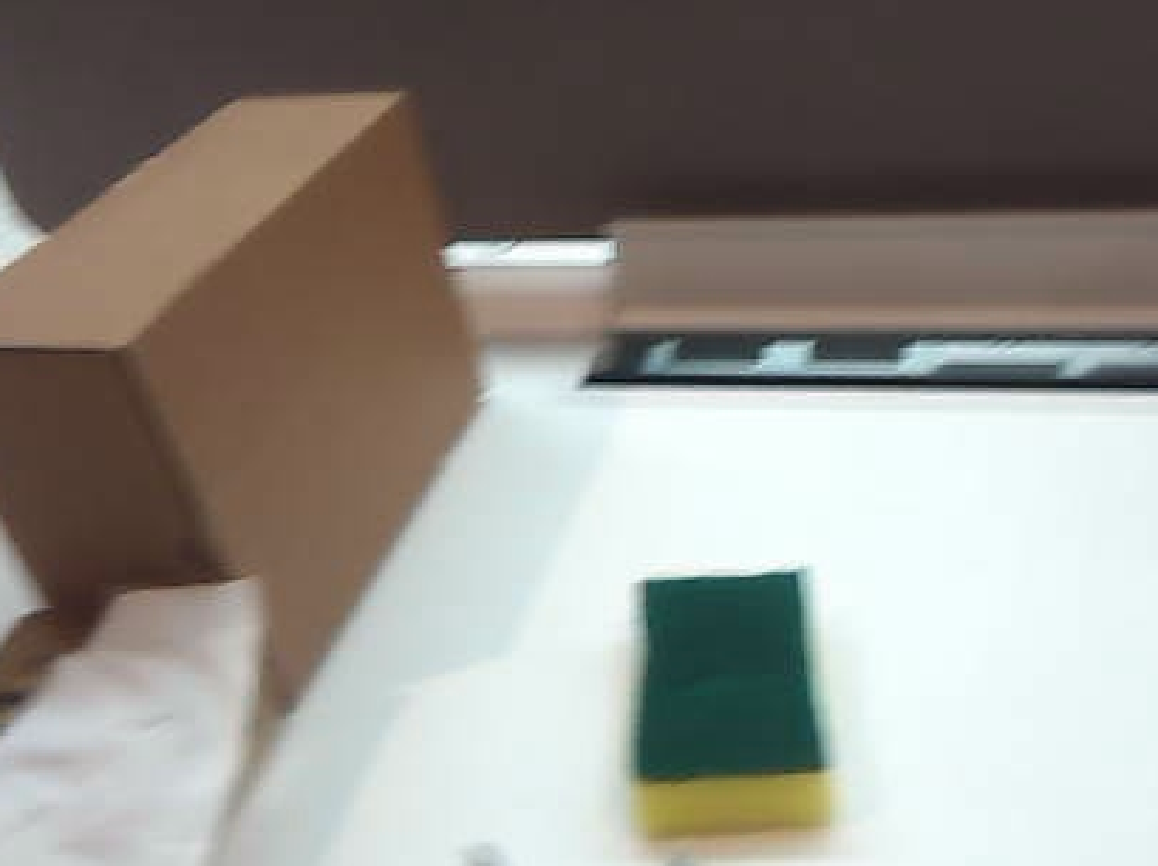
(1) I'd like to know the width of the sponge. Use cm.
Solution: 6.2 centimetres
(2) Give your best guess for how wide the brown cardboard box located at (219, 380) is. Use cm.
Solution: 23.2 centimetres
